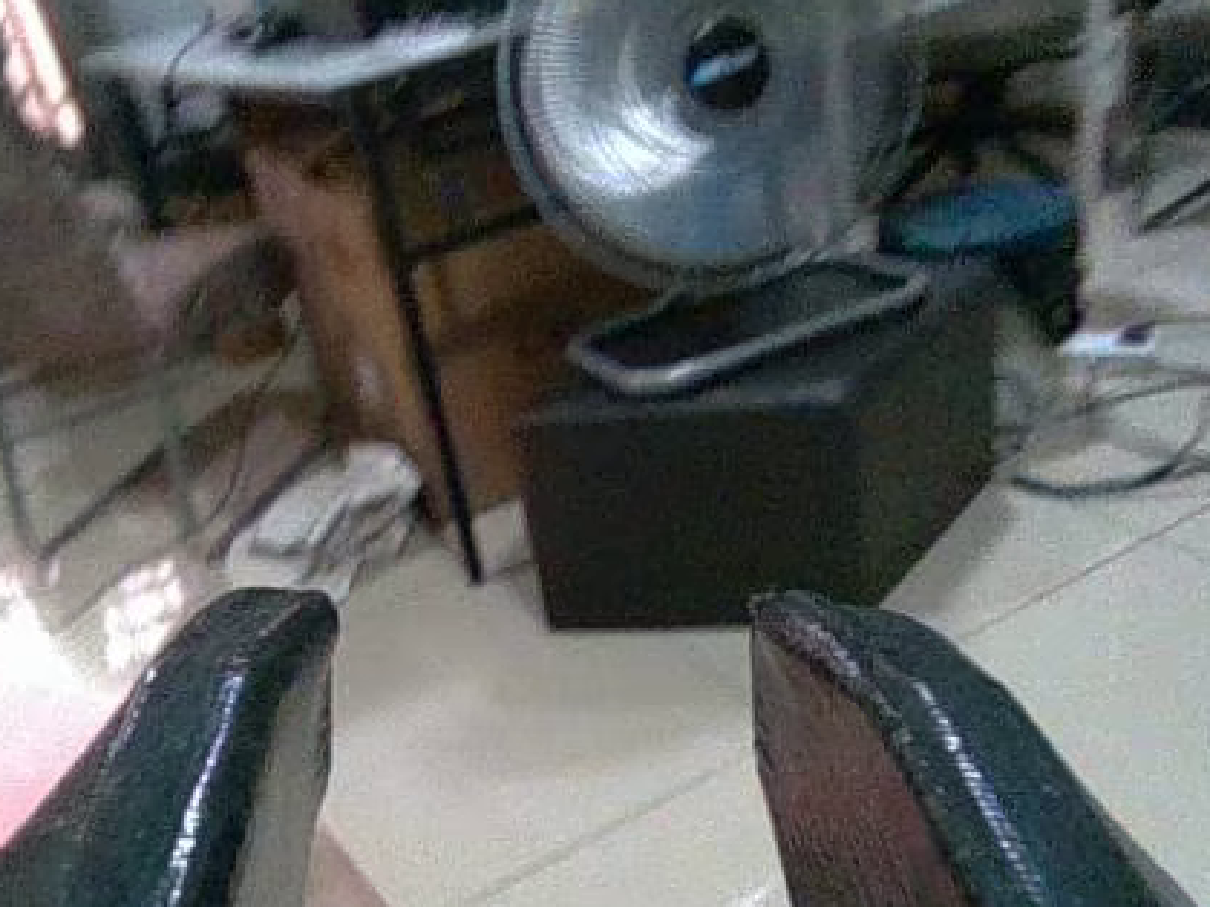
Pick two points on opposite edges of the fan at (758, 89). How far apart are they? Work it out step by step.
Real span ≈ 40.6 cm
Edge pixels: (514, 163), (913, 43)
Span in the image = sqrt((913 - 514)^2 + (163 - 43)^2) = 417 px
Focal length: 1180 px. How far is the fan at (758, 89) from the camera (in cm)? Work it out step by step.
Depth = focal length * real span / span in the image = 1180 * 40.6 / 417 = 114.9 cm
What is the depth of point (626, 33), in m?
1.139
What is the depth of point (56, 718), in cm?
64.5
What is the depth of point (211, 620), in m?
0.089
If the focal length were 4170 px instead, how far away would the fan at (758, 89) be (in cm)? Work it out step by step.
Depth = focal length * real span / span in the image = 4170 * 40.6 / 417 = 406.0 cm
